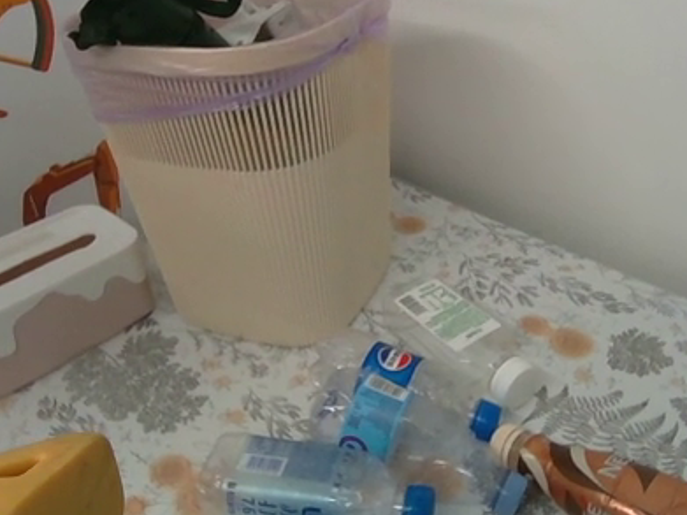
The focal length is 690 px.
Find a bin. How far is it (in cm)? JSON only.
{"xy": [260, 217], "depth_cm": 56.1}
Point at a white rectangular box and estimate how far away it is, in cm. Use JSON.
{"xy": [32, 289], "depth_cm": 61.7}
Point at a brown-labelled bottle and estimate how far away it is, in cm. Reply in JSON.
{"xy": [612, 489], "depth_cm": 44.5}
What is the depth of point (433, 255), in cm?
77.6
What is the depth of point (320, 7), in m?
0.67
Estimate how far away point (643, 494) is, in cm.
43.5
